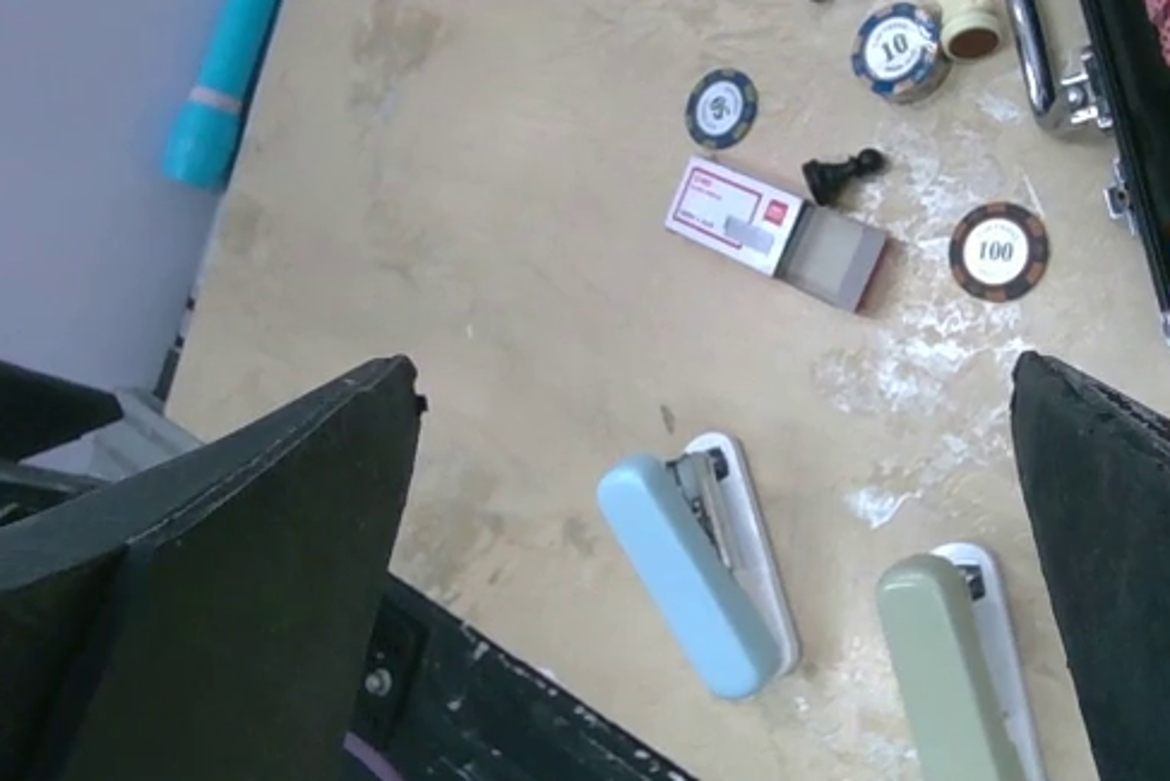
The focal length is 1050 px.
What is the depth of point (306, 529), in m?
0.107
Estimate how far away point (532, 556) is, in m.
0.525
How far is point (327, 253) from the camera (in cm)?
66.6
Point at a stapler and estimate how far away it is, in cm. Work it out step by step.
Position in the image: (678, 508)
Opposite edges: (665, 461), (739, 698)
Size in pixels = √((739 − 665)² + (698 − 461)²) = 248 px
Actual size ≈ 9.6 cm
Depth = focal length × actual size / size in pixels = 1050 × 9.6 / 248 = 40.6 cm
